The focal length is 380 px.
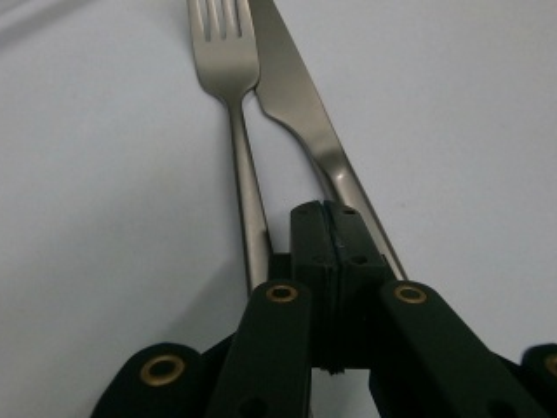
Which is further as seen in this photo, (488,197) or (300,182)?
(488,197)

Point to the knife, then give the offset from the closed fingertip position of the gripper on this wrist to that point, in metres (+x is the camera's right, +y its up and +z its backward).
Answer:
[303, 105], offset (-0.004, 0.043, -0.021)

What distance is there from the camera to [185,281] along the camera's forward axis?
4.16 inches

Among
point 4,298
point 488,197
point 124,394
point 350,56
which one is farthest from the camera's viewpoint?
point 350,56

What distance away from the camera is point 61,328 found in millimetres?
98

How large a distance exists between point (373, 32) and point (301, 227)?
10.9 cm

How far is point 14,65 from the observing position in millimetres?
131

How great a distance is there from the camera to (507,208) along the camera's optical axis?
12.6cm

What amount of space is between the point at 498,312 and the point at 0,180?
0.154 metres

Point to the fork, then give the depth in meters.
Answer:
(235, 105), 0.129 meters

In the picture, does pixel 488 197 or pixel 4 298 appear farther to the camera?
pixel 488 197

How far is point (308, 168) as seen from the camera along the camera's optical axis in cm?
11.4

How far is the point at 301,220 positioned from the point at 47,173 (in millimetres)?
81

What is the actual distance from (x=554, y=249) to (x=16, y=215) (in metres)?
0.167

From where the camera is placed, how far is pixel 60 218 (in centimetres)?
11.0

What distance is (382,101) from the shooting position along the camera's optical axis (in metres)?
0.140

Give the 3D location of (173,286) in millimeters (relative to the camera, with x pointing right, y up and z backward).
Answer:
(-29, -21, -105)

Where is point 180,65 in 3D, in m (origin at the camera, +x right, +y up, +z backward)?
(-0.036, 0.052, -0.138)

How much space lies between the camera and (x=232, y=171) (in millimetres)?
121
